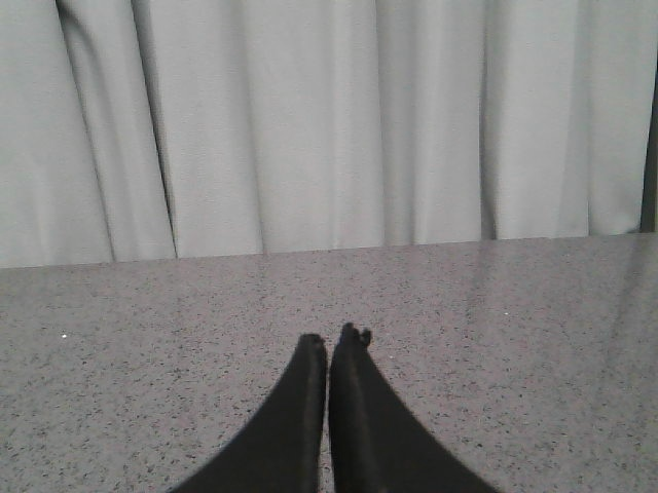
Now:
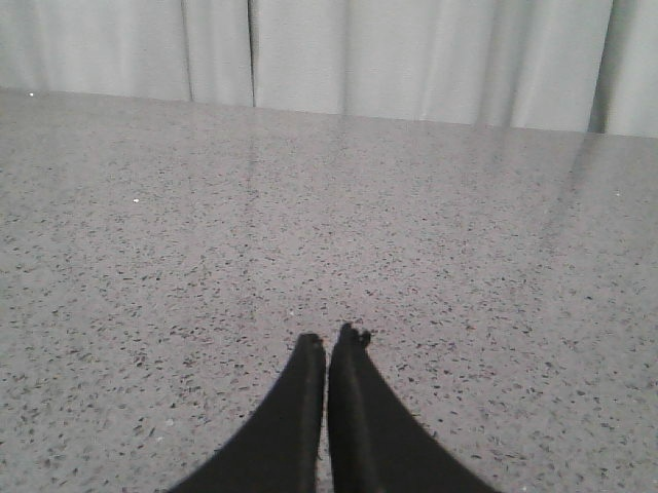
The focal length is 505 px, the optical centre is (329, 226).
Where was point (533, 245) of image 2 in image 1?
[431, 392]
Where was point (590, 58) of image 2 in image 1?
[470, 182]
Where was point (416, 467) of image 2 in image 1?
on the gripper
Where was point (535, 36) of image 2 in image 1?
[420, 171]
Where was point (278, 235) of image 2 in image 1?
[198, 424]
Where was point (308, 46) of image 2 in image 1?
[222, 200]
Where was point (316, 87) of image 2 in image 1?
[233, 234]
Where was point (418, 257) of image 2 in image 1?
hidden
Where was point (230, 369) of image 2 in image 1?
out of view
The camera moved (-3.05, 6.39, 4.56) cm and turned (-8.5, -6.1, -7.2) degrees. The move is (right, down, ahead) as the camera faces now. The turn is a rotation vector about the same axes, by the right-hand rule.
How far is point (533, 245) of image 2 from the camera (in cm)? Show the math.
Same point in image 1: (431, 392)
Lens distortion: small
Corrected for the turn = (431, 392) rotated by (8.5, 6.1, 7.2) degrees = (466, 330)
Shift in y = 330 − 245 = 85 px
Pixels from centre = 330 − 226 = 104 px
Depth = (focal length × move down − pixels from centre × move ahead) ÷ shift = (505 × 6.39 − 104 × 4.56) ÷ 85 = (3226.95 − 474.24) ÷ 85 = 2752.71 ÷ 85 = 32.4 cm
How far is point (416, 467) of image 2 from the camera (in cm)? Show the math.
Same point in image 1: it moves with the camera, so can't triangulate
Estimated depth ≈ 6.7 cm
